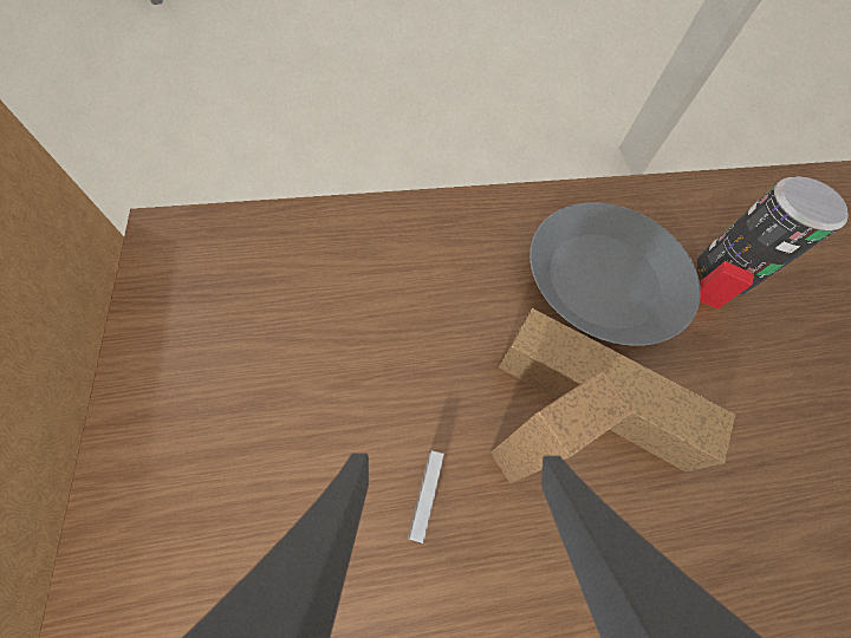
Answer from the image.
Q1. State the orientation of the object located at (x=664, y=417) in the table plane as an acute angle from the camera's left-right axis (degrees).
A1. 31 deg

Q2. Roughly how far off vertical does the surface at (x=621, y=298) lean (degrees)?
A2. 90 deg

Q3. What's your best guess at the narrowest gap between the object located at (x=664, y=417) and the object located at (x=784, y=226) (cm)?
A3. 17.2 cm

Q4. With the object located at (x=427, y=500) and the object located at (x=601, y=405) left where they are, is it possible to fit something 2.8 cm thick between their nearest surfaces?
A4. yep

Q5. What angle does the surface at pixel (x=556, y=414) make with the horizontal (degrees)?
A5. 0 deg

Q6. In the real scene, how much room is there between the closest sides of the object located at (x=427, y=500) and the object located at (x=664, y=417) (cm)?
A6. 11.0 cm

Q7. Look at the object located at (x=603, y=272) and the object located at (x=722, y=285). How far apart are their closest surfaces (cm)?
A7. 0.6 cm

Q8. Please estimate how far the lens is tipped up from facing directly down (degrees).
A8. 28 deg

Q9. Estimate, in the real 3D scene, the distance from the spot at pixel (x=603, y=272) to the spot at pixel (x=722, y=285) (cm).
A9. 11.8 cm

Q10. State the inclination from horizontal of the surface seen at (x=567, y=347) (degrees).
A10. 0 deg

